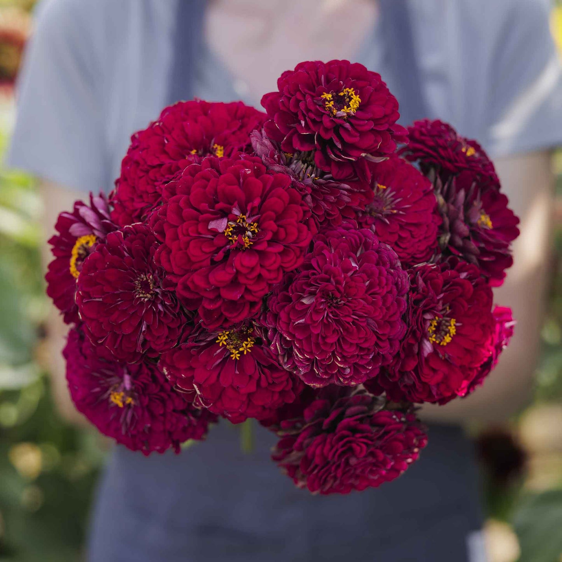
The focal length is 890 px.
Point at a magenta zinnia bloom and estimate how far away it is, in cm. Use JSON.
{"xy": [230, 235], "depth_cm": 52.9}
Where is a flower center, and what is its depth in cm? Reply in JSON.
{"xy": [80, 253], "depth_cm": 59.7}
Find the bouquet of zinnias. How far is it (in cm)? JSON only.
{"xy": [286, 276], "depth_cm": 54.6}
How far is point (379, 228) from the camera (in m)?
0.575
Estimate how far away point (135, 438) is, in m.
0.614
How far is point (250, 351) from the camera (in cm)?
55.8
